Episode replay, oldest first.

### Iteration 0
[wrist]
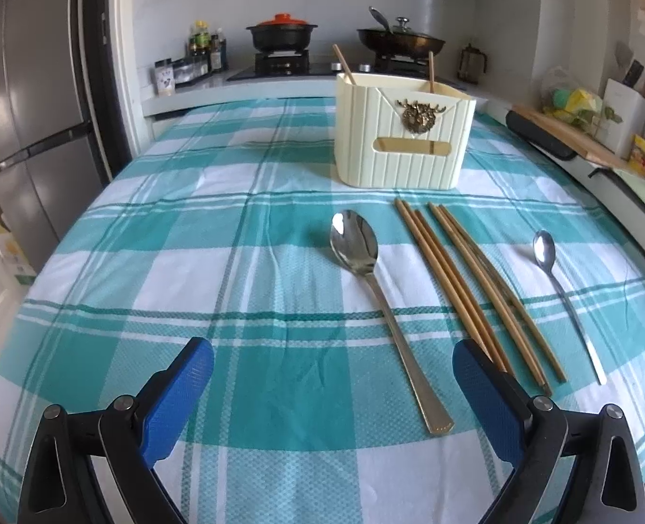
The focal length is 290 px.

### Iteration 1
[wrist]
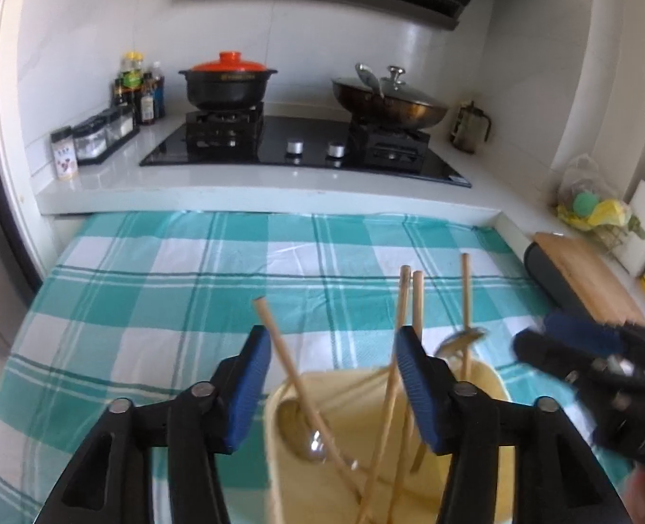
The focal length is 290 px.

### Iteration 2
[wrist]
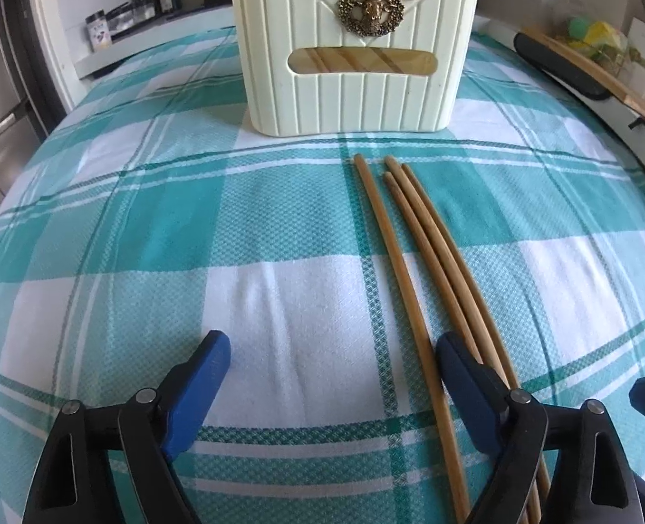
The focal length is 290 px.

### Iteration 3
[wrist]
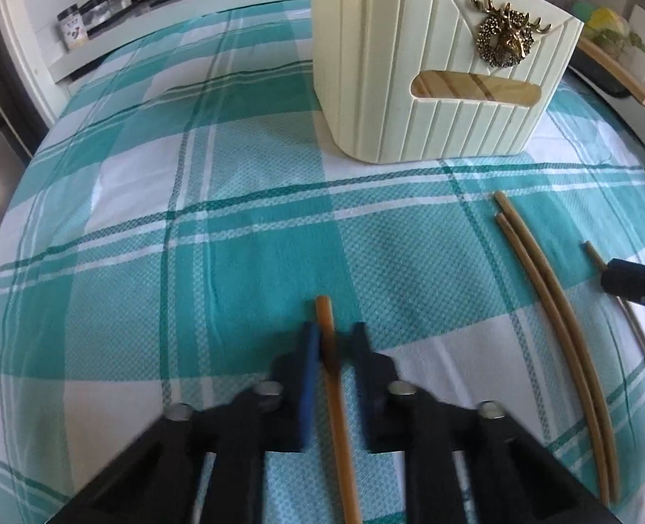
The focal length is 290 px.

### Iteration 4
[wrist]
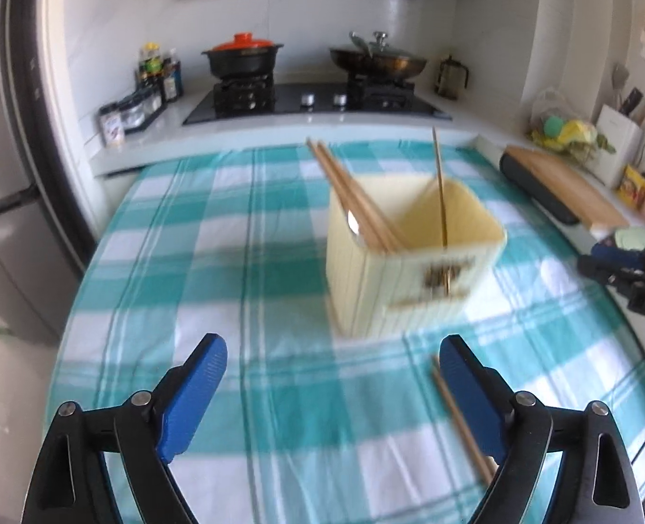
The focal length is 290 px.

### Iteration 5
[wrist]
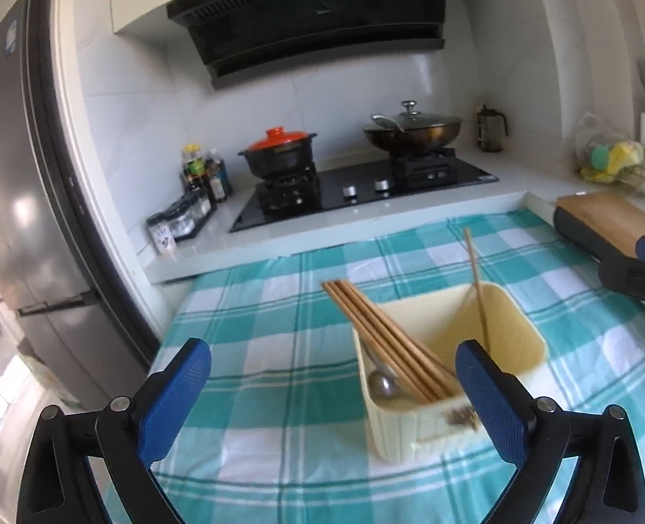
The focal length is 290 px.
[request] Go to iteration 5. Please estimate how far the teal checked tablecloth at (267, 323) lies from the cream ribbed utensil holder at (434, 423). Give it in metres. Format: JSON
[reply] {"estimate_m": 0.353}
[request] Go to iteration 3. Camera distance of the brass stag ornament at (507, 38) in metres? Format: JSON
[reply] {"estimate_m": 0.090}
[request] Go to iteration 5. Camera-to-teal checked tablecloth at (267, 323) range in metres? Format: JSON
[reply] {"estimate_m": 0.496}
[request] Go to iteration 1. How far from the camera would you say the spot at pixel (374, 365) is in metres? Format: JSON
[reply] {"estimate_m": 0.311}
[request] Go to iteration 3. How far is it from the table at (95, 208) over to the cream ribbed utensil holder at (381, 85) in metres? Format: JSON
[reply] {"estimate_m": 0.205}
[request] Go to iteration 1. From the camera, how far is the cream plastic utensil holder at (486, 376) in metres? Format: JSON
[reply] {"estimate_m": 0.177}
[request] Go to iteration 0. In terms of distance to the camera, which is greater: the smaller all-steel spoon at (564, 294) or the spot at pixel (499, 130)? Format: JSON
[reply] {"estimate": "spot at pixel (499, 130)"}
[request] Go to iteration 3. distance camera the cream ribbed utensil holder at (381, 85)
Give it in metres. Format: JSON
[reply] {"estimate_m": 0.123}
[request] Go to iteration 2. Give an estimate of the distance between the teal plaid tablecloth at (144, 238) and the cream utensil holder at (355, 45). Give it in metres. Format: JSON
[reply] {"estimate_m": 0.170}
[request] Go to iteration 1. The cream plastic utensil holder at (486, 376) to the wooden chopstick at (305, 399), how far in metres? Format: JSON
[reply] {"estimate_m": 0.129}
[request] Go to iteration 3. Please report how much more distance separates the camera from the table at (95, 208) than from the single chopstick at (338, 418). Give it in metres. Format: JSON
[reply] {"estimate_m": 0.058}
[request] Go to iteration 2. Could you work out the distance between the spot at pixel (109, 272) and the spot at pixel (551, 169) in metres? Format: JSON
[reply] {"estimate_m": 0.328}
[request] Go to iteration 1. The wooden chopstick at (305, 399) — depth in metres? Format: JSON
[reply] {"estimate_m": 0.157}
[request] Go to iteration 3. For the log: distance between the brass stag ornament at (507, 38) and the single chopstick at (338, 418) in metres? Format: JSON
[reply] {"estimate_m": 0.193}
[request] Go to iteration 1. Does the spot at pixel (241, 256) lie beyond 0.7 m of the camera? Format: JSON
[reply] {"estimate": false}
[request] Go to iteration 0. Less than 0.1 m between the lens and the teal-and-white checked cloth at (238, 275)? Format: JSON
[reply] {"estimate": false}
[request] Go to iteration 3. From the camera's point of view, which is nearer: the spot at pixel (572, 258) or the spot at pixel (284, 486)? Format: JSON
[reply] {"estimate": "spot at pixel (284, 486)"}
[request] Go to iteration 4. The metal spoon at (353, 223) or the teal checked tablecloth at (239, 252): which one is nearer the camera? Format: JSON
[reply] {"estimate": "metal spoon"}
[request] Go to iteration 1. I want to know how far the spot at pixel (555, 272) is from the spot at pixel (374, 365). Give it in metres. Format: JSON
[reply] {"estimate_m": 0.384}
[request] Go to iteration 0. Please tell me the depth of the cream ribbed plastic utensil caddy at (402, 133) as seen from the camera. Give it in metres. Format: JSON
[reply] {"estimate_m": 0.296}
